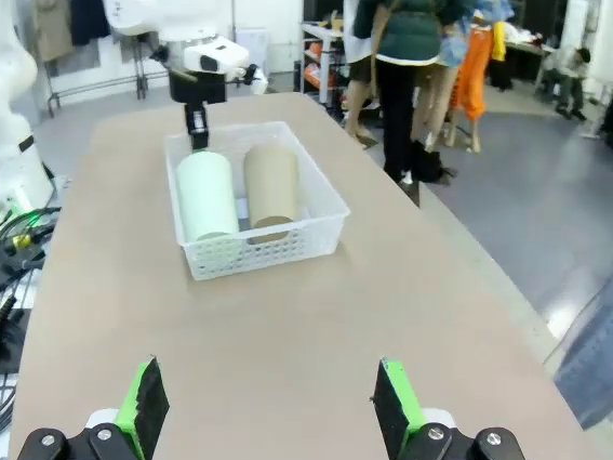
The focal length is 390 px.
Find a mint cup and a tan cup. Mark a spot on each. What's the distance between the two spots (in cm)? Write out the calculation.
Mint cup: pixel (205, 192), depth ≈ 50.0 cm
Tan cup: pixel (271, 181), depth ≈ 51.5 cm
Offset in the image plane ≈ 8.7 cm
Depth offset = 51.5 − 50.0 = 1.5 cm
Straight-line distance = √(offset in the image plane² + depth offset²) = √(8.7² + 1.5²) = 8.8 cm
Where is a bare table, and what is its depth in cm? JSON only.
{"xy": [278, 338], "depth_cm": 42.7}
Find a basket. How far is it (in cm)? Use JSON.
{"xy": [255, 253], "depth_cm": 48.5}
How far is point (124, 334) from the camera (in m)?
0.431
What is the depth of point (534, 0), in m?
3.512
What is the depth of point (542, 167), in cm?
252.5
